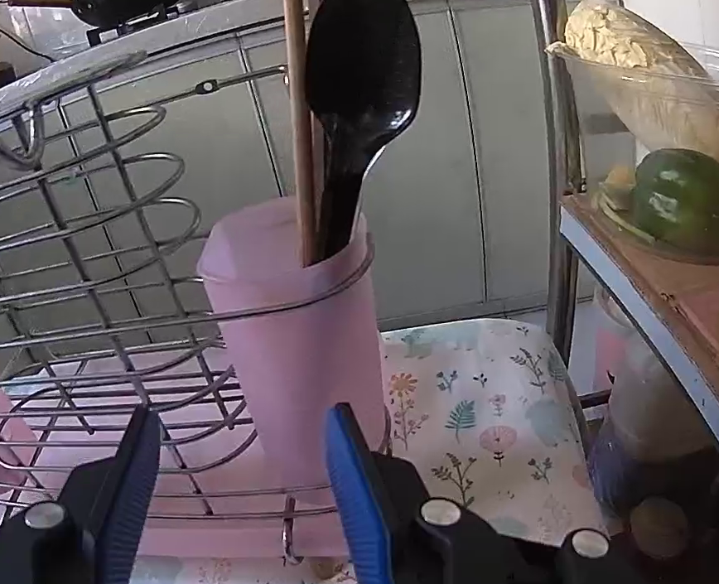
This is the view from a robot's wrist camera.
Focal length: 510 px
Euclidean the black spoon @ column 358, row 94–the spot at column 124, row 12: 1160 mm
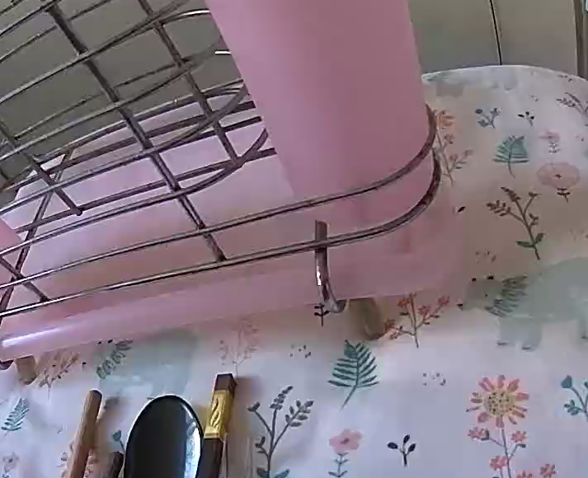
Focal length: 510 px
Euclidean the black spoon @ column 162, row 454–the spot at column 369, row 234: 112 mm
